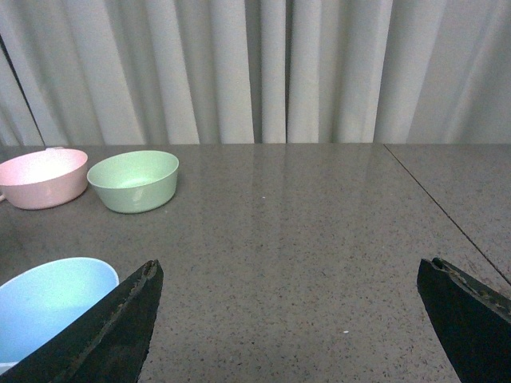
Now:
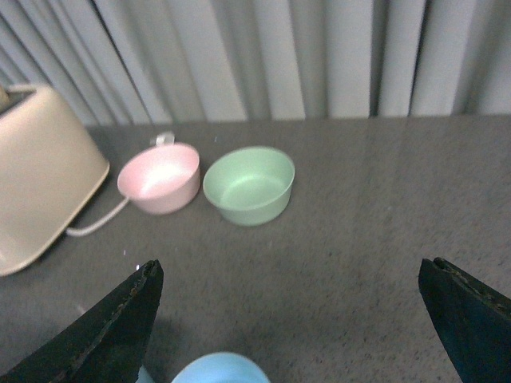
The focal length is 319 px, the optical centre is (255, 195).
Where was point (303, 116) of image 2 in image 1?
[197, 143]
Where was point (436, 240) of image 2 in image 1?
[299, 215]
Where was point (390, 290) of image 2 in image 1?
[258, 250]
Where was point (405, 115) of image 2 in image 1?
[283, 142]
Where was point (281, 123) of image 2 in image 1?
[177, 146]
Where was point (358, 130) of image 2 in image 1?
[244, 150]
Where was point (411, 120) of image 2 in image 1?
[287, 145]
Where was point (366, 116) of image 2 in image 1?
[252, 142]
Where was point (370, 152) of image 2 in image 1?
[252, 164]
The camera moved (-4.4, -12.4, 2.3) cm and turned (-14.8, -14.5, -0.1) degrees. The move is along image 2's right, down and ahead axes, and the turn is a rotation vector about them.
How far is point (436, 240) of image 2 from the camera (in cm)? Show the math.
Same point in image 1: (299, 215)
Lens distortion: small
Corrected for the turn = (299, 215) rotated by (14.8, 14.5, 0.1) degrees = (388, 130)
Disparity in y = 130 - 240 = -110 px
Pixels from centre = 130 - 195 = -65 px
Depth = (focal length * move down - pixels from centre * move ahead) / disparity = (319 * (-12.4) - (-65) * 2.3) / (-110) = (-3955.6 - (-149.5)) / (-110) = -3806.1 / (-110) = 34.6 cm
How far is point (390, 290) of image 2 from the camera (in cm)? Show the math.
Same point in image 1: (258, 250)
Lens distortion: small
Corrected for the turn = (258, 250) rotated by (14.8, 14.5, 0.1) degrees = (341, 167)
Disparity in y = 167 - 290 = -123 px
Pixels from centre = 167 - 195 = -28 px
Depth = (focal length * move down - pixels from centre * move ahead) / disparity = (319 * (-12.4) - (-28) * 2.3) / (-123) = (-3955.6 - (-64.4)) / (-123) = -3891.2 / (-123) = 31.6 cm
